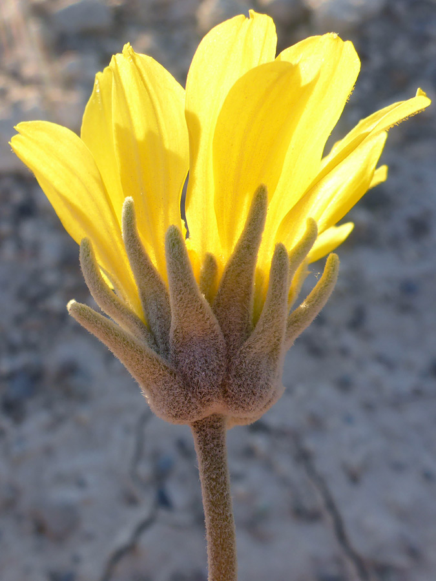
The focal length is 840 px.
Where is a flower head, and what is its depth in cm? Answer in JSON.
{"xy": [231, 208], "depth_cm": 8.3}
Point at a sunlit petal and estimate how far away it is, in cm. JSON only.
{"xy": [207, 105], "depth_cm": 8.2}
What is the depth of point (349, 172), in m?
0.086
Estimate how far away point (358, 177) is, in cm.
8.5
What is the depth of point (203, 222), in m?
0.086
